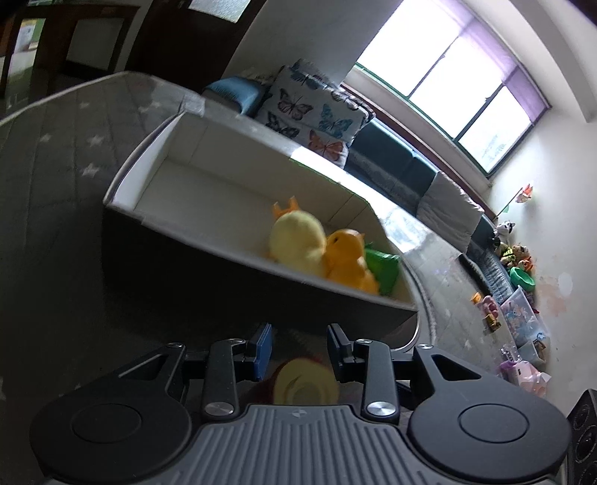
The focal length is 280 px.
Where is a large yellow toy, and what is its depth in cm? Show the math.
Position in the image: (345, 248)
Opposite edges: (327, 272), (364, 260)
Span in pixels = sqrt((364 - 327)^2 + (272 - 260)^2) = 39 px
True span: about 3.5 cm
Depth = focal length * true span / span in pixels = 280 * 3.5 / 39 = 25.1 cm
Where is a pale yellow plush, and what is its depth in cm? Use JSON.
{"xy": [297, 236], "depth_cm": 24.8}
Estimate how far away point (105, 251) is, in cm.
15.1
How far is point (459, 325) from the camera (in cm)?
44.1
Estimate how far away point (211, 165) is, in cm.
30.7
